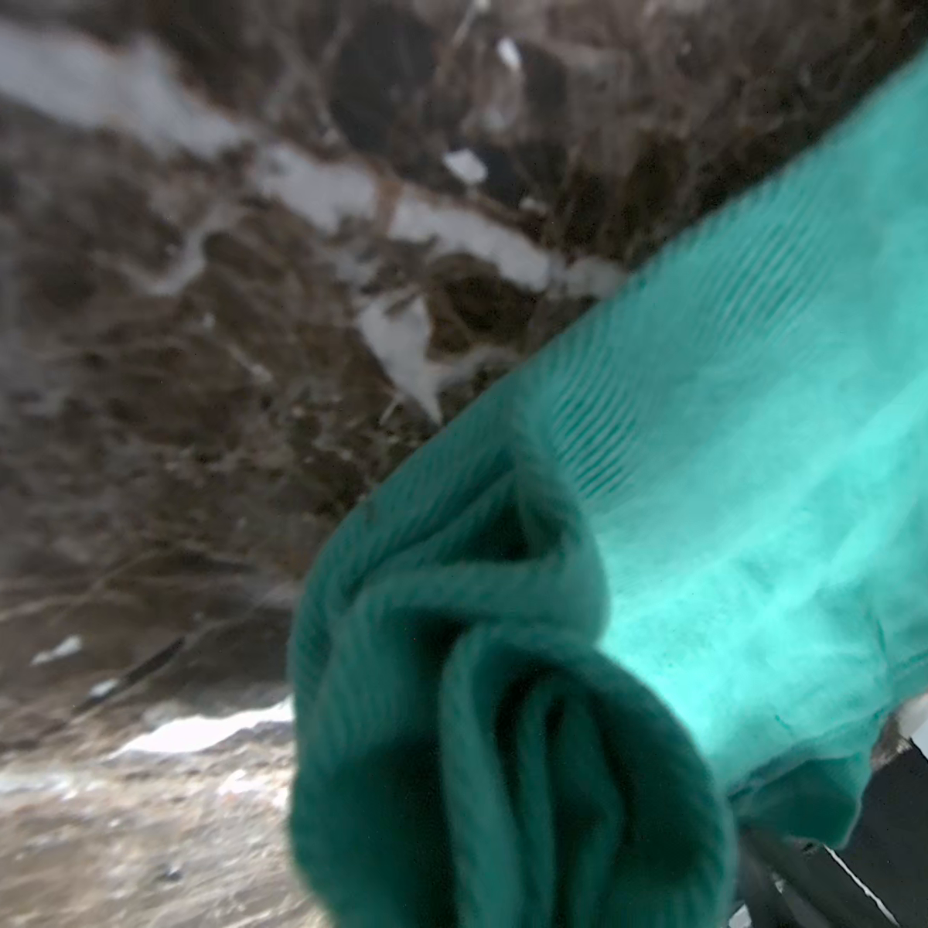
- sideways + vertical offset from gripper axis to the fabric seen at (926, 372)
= Right by 8.3cm, up by 5.5cm.
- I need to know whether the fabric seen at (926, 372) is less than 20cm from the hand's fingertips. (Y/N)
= Y.
